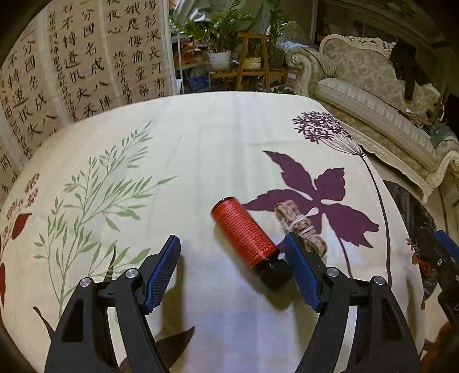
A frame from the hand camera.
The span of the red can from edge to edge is 22 millimeters.
